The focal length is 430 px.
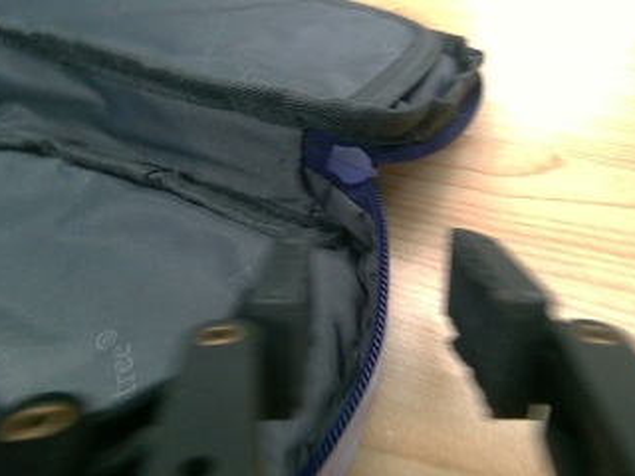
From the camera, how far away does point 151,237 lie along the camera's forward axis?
0.503 ft

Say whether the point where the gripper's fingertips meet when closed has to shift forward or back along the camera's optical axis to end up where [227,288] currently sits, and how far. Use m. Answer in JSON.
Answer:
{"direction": "forward", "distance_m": 0.029}

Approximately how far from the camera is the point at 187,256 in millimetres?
148

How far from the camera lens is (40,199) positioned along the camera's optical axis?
0.549 feet

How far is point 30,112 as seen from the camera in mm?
176

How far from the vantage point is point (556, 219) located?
14.2cm

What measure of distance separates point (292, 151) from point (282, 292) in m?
0.060

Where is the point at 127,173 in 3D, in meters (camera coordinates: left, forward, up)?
(0.069, 0.163, 0.024)

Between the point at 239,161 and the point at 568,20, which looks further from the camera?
the point at 568,20

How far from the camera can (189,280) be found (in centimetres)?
14.4

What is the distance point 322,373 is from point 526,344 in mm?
69

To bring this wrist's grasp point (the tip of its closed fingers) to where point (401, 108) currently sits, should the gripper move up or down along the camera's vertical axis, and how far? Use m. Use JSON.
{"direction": "up", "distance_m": 0.039}

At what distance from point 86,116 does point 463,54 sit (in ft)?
0.457

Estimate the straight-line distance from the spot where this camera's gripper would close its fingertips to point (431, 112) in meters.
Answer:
0.042

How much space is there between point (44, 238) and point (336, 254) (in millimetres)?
105

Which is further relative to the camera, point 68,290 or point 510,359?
point 68,290

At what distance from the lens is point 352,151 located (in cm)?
11.6

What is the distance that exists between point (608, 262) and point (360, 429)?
9.5 cm

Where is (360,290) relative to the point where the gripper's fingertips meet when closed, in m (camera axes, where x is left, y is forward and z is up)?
(0.003, 0.022, -0.010)

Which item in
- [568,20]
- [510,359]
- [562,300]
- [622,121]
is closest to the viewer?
[510,359]

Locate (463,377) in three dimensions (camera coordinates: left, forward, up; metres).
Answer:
(-0.044, 0.126, -0.042)

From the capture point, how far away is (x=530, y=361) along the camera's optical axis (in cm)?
7.0

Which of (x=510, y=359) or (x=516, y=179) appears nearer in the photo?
(x=510, y=359)

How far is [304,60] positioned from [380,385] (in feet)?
0.337

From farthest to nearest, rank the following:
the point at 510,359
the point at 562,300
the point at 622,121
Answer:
the point at 622,121, the point at 562,300, the point at 510,359

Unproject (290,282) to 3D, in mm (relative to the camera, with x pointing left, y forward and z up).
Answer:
(5, 80, -8)

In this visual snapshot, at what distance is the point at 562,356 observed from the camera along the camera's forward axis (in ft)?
0.206
